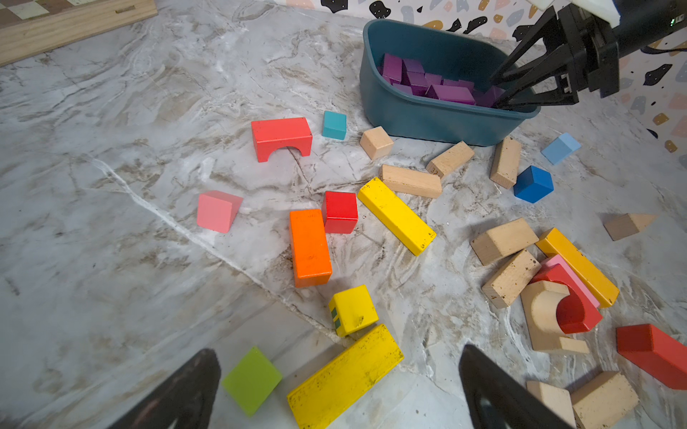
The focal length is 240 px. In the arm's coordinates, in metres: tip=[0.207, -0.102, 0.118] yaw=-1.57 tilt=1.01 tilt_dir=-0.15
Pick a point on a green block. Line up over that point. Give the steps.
Green block: at (253, 378)
Going straight down, the gripper lands at: (308, 363)
Error right in the picture ≈ -0.039 m
Error up in the picture ≈ -0.009 m
Picture right, in the arm's axes = (cos(yaw), sin(yaw)) = (cos(-1.57), sin(-1.57)) = (0.001, -1.000)
Picture up, in the arm's axes = (-sin(yaw), cos(yaw)) = (1.000, 0.001)
Move = error right · picture right + error up · picture up = -0.039 · (0.001, -1.000) + (-0.009) · (1.000, 0.001) = (-0.009, 0.039) m
New position = tip + move = (0.207, -0.102) + (-0.009, 0.039) = (0.198, -0.063) m
Length of the move = √((-0.009)² + 0.039²) = 0.040 m
Lined up before the move (within 0.02 m)? 0.040 ≥ 0.02, so no
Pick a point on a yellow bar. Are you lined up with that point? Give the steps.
Yellow bar: at (346, 375)
Going straight down, the gripper lands at: (308, 363)
Error right in the picture ≈ 0.026 m
Error up in the picture ≈ -0.007 m
Picture right, in the arm's axes = (cos(yaw), sin(yaw)) = (cos(-1.57), sin(-1.57)) = (0.001, -1.000)
Picture up, in the arm's axes = (-sin(yaw), cos(yaw)) = (1.000, 0.001)
Move = error right · picture right + error up · picture up = 0.026 · (0.001, -1.000) + (-0.007) · (1.000, 0.001) = (-0.007, -0.026) m
New position = tip + move = (0.207, -0.102) + (-0.007, -0.026) = (0.200, -0.128) m
Length of the move = √((-0.007)² + (-0.026)²) = 0.027 m
Lined up (within 0.02 m)? 0.027 ≥ 0.02, so no
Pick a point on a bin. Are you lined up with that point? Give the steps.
Bin: at (428, 116)
Going straight down, the gripper lands at: (308, 363)
Error right in the picture ≈ 0.124 m
Error up in the picture ≈ 0.246 m
Picture right, in the arm's axes = (cos(yaw), sin(yaw)) = (cos(-1.57), sin(-1.57)) = (0.001, -1.000)
Picture up, in the arm's axes = (-sin(yaw), cos(yaw)) = (1.000, 0.001)
Move = error right · picture right + error up · picture up = 0.124 · (0.001, -1.000) + 0.246 · (1.000, 0.001) = (0.246, -0.124) m
New position = tip + move = (0.207, -0.102) + (0.246, -0.124) = (0.453, -0.226) m
Length of the move = √(0.246² + (-0.124)²) = 0.275 m
Lined up (within 0.02 m)? 0.275 ≥ 0.02, so no
